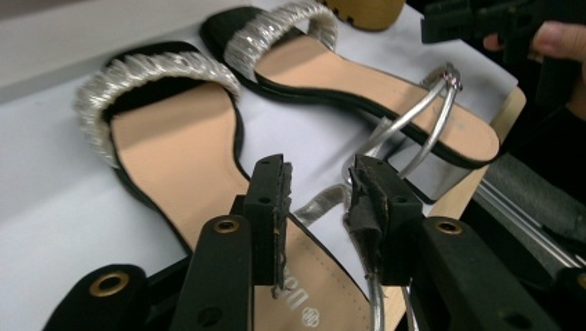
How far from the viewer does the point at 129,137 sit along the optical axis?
0.572ft

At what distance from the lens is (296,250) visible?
132 millimetres

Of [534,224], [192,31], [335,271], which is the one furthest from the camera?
[534,224]

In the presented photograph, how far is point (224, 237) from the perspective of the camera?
0.068m

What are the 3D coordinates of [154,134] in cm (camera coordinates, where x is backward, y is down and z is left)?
(-18.0, -1.9, 8.4)

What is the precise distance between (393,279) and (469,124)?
0.165 meters

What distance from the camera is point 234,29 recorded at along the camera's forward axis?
0.243 meters

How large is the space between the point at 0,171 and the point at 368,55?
0.304 m

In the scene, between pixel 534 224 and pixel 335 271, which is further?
pixel 534 224

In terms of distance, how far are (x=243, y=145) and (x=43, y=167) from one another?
0.117m

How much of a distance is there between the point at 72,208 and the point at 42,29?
143 mm

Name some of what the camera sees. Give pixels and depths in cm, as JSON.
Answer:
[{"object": "silver ankle strap", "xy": [325, 200], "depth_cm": 14.0}]

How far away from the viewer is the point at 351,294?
0.405 feet

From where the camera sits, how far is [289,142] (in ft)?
0.731

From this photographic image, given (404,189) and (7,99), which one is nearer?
(404,189)

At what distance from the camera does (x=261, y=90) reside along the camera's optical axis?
0.774 ft

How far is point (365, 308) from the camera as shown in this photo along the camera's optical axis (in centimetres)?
12.1

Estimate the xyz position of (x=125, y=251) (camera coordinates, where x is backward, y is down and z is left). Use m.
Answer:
(-0.157, 0.045, 0.088)
